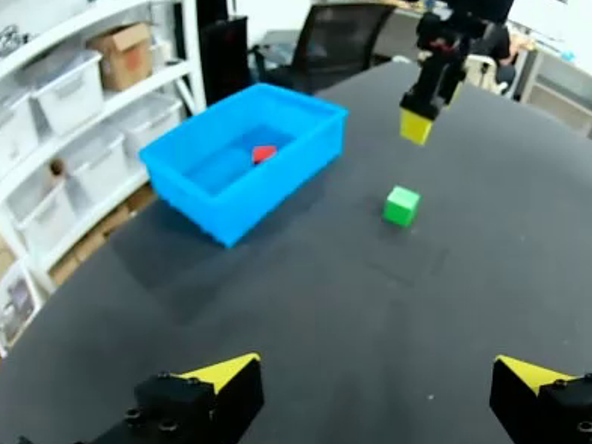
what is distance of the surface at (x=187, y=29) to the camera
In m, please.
1.198
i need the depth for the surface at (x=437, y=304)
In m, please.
0.276
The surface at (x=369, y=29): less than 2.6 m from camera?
Yes
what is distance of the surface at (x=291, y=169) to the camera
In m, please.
0.369
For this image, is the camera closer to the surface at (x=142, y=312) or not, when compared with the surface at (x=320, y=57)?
Yes
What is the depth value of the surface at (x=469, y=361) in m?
0.232
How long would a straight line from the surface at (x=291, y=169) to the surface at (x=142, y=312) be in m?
0.228
